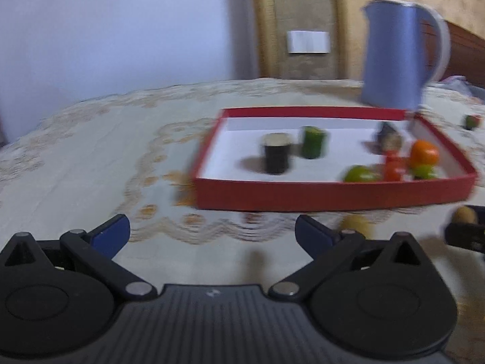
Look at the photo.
- If the true camera distance of the blue kettle were mistakenly recorded as the distance of the dark cut cylinder at pixel (276, 143), would the recorded value for the dark cut cylinder at pixel (276, 143) be too high or too low?
= too high
- If the camera fired its flash, would the blue kettle catch less of that light than the dark cut cylinder at pixel (276, 143)?
= yes
- Which side of the blue kettle, left or right from the camera's view, can a gripper come in from sideways with no risk of bumping the dark cut cylinder at pixel (276, 143)?
= right
- Which half of the picture (right or left) would you mask so that the blue kettle stays visible?
= left
- Once the picture is rotated 180 degrees, which would have the smaller top-origin y pixel value, the blue kettle or the dark cut cylinder at pixel (276, 143)?
= the dark cut cylinder
